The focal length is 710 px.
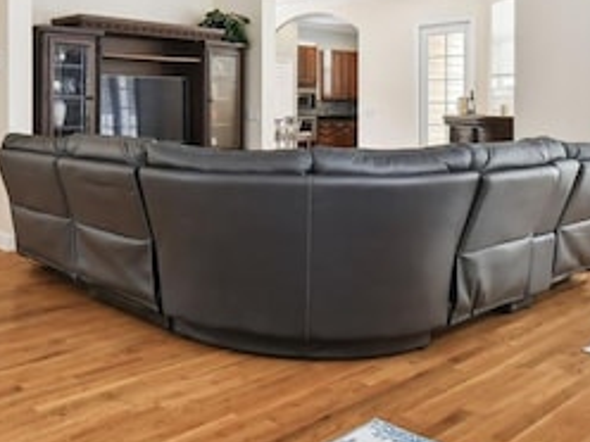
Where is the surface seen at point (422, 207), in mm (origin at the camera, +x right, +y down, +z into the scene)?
(509, -69, 3134)

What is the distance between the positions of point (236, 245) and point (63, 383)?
92cm

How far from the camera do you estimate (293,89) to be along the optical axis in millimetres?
11525

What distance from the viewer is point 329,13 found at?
10.7 metres

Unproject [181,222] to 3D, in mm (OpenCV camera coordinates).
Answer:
(-518, 3, 3183)

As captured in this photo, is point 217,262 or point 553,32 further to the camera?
point 553,32

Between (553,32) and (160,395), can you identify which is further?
(553,32)

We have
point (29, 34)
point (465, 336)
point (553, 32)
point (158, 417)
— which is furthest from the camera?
point (553, 32)

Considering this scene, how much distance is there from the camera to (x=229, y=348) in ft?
10.9

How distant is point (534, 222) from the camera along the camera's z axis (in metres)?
3.98

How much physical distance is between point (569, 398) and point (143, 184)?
1925 millimetres

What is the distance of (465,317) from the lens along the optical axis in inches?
146

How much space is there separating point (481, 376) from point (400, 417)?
23.9 inches

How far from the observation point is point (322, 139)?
11.9 metres

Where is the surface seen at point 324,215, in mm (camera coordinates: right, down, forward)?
(106, -34, 3013)

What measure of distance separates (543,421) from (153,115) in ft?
16.0

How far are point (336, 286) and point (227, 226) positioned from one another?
521mm

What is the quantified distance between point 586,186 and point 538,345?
1.16 m

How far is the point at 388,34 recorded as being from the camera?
10345mm

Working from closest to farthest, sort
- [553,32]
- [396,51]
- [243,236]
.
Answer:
[243,236] < [553,32] < [396,51]

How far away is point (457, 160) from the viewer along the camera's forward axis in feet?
10.8

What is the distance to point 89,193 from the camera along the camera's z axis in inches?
142
